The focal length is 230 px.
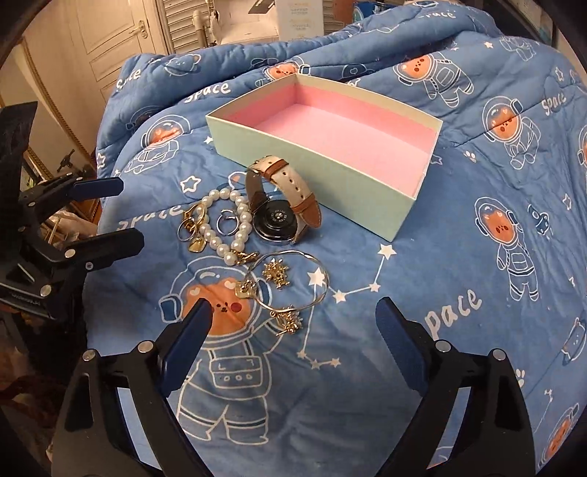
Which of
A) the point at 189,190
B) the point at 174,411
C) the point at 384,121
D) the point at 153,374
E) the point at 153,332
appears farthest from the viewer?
the point at 384,121

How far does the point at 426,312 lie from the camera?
0.125 metres

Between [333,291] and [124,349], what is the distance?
0.153 m

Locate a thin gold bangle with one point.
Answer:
(290, 279)

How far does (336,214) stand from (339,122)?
0.147m

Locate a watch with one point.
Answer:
(281, 205)

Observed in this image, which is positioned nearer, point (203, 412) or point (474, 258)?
point (203, 412)

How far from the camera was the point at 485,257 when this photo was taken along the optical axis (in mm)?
140

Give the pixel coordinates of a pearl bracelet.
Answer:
(226,224)

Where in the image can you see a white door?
(110, 37)

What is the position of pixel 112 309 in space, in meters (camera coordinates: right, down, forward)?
(-0.140, 0.057, 0.126)

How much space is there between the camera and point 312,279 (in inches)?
5.76

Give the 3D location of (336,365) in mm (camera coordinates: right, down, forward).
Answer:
(25, 74, 114)

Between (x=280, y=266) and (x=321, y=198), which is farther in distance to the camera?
(x=321, y=198)

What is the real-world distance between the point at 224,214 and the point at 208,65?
0.843 ft

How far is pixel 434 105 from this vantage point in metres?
0.226

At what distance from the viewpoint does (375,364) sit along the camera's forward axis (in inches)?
4.39

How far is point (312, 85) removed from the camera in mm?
247

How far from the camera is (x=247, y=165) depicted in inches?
8.12

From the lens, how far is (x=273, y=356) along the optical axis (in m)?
0.118

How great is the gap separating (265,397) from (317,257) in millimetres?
97

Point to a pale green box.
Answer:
(312, 161)
